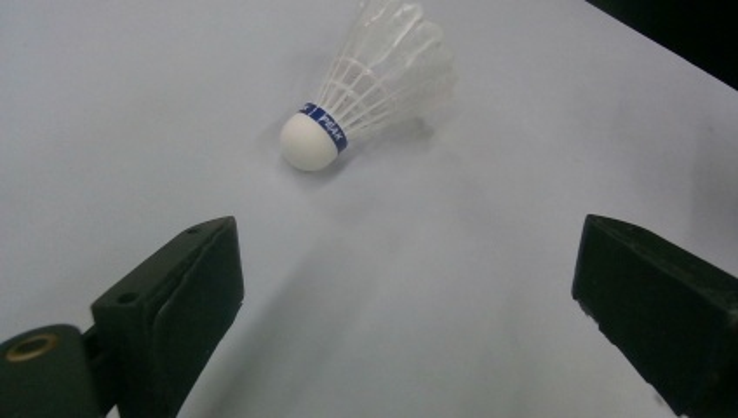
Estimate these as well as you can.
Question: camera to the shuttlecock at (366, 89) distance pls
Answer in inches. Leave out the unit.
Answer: 6.3

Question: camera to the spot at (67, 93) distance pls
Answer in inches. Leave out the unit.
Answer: 6.3

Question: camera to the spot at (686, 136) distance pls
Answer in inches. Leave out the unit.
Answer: 10.7

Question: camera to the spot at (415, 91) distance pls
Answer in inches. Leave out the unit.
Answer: 6.6

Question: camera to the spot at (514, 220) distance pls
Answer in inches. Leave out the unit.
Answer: 7.5

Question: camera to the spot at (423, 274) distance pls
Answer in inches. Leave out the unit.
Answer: 6.4

